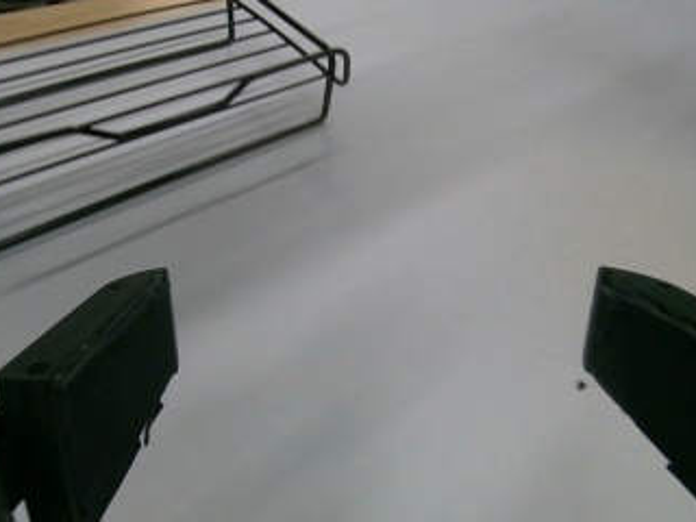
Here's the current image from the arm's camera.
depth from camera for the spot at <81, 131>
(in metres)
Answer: roughly 0.248 m
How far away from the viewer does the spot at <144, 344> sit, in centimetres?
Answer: roughly 7.6 cm
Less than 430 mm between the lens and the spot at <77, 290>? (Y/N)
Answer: Y
